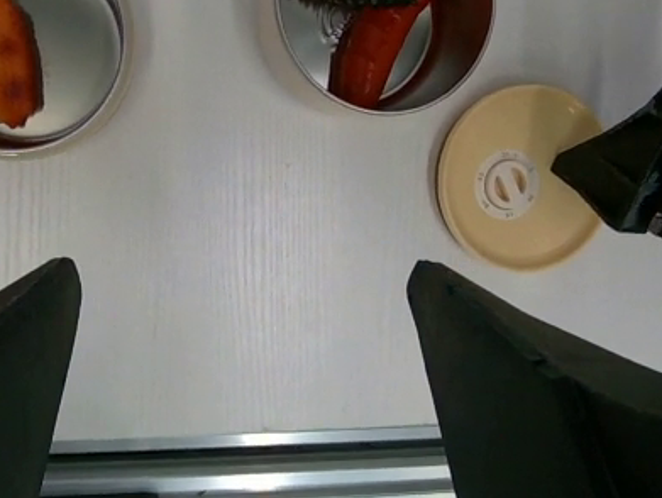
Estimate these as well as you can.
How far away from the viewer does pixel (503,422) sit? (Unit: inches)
4.2 inches

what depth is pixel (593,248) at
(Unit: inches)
17.6 inches

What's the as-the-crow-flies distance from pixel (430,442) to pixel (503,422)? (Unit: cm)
35.4 centimeters

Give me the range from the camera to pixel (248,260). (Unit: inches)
15.1 inches

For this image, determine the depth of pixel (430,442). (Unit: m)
0.444 meters

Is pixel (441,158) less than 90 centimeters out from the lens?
Yes

